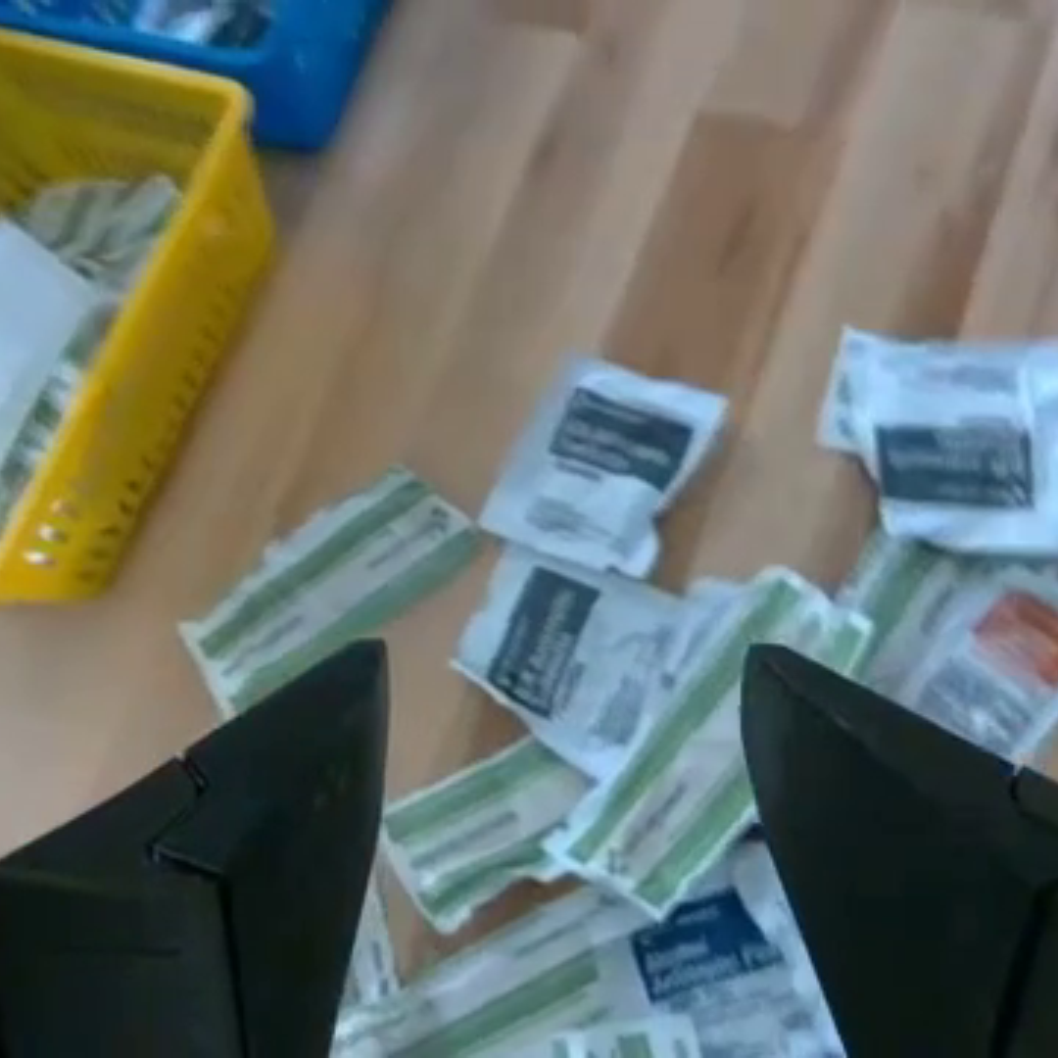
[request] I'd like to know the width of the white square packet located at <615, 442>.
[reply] 0.044 m
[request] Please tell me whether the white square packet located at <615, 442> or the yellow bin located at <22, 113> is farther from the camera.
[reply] The yellow bin
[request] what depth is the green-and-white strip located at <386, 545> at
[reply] 0.261 m
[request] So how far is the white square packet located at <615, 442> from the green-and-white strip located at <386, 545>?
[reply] 0.068 m
